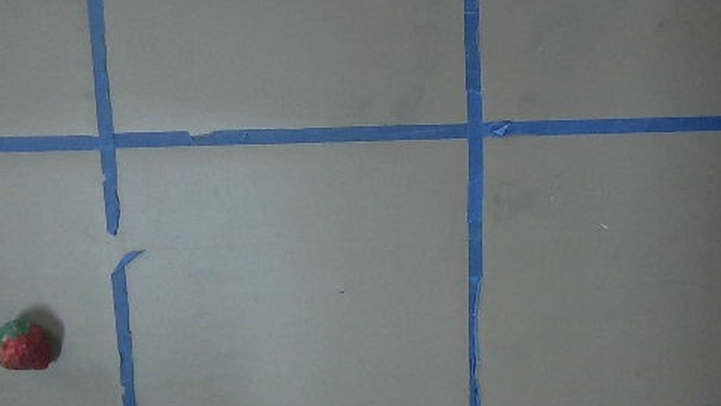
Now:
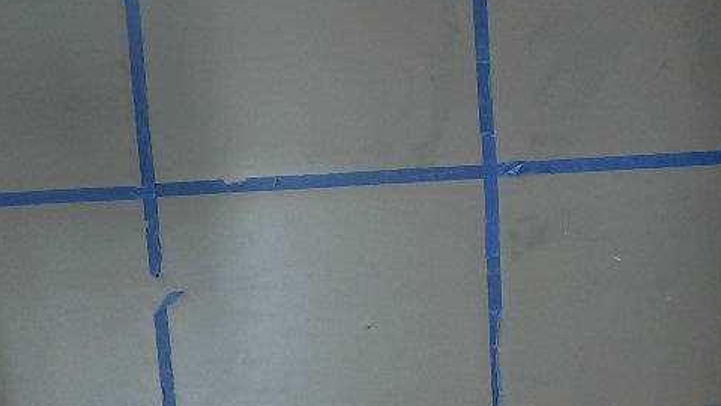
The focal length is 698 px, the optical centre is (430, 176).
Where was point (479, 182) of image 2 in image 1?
[464, 142]
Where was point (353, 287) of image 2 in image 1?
[326, 250]
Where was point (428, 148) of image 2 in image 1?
[410, 103]
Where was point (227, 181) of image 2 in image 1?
[192, 133]
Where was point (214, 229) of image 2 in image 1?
[177, 184]
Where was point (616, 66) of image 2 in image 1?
[612, 23]
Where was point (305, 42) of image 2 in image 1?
out of view
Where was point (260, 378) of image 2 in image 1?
[225, 343]
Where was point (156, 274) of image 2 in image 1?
[114, 231]
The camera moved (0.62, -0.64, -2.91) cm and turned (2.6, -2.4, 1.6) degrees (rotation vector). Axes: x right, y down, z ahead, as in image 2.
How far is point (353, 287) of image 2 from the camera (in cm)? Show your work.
Same point in image 1: (326, 250)
Lens distortion: small
Corrected for the turn = (326, 250) rotated by (-2.6, 2.4, -1.6) degrees = (358, 284)
Parallax in x = 358 - 353 = 5 px, too small to triangulate
Depth ≈ 50.3 cm
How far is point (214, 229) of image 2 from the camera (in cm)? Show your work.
Same point in image 1: (177, 184)
Lens distortion: small
Corrected for the turn = (177, 184) rotated by (-2.6, 2.4, -1.6) degrees = (210, 222)
Parallax in y = 222 - 229 = -7 px, too small to triangulate
Depth ≈ 50.0 cm
